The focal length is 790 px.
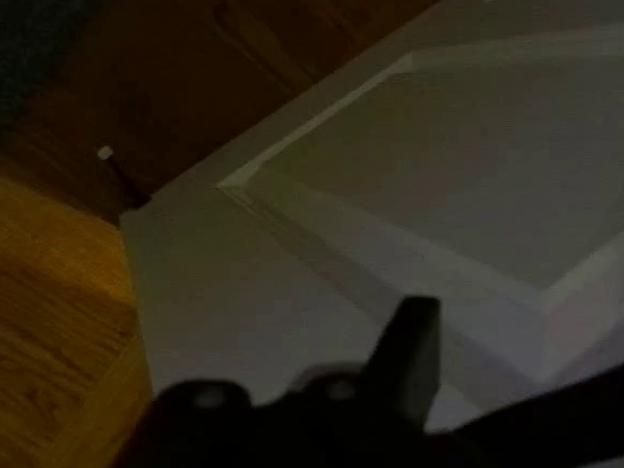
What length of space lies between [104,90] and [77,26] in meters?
0.08

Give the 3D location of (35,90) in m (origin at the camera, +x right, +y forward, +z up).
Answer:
(-0.318, 0.986, 0.166)

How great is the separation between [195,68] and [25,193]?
0.25 meters

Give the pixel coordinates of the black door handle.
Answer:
[616, 412]

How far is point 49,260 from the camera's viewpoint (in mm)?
1020

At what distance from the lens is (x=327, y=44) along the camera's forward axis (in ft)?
3.50

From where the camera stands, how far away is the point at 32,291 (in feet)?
3.35

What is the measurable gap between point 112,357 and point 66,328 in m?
0.07

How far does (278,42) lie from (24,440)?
601mm

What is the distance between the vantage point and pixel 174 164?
1040 mm

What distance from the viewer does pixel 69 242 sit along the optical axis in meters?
1.02

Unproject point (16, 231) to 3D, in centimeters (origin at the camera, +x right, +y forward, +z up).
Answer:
(-34.9, 100.5, 0.2)

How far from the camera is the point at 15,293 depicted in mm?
1015

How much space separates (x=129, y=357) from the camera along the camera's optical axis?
1.06 meters

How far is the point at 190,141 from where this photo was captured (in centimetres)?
104.2
